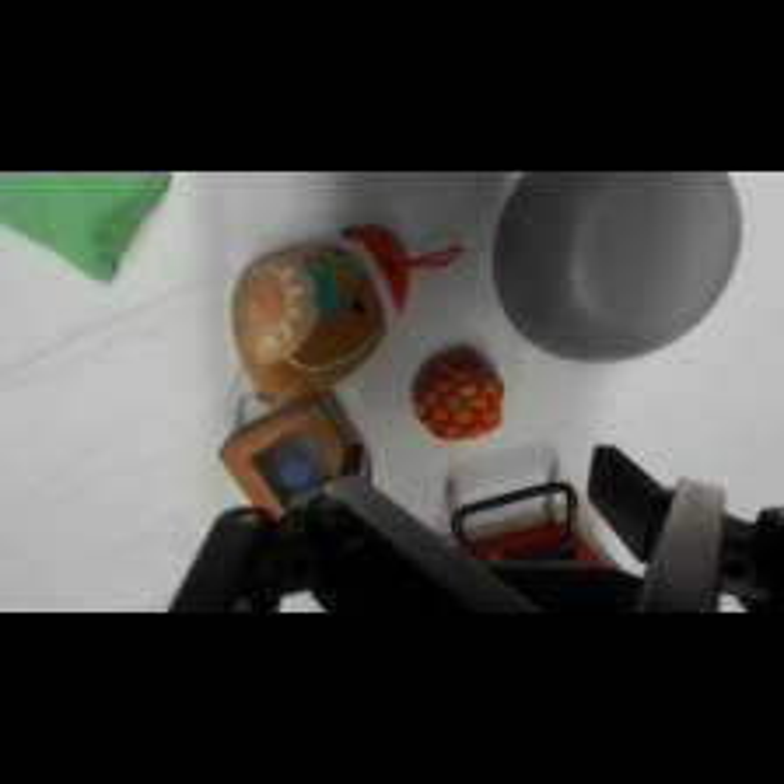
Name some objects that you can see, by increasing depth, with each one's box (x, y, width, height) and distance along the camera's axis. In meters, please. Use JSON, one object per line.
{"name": "gingerbread plush toy", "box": [234, 224, 228, 178], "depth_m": 0.253}
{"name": "green cloth", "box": [0, 172, 172, 108], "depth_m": 0.270}
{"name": "gray bowl", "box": [494, 172, 248, 188], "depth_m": 0.279}
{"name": "orange patterned ball", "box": [413, 350, 91, 91], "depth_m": 0.308}
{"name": "brown box", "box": [220, 396, 144, 122], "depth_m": 0.321}

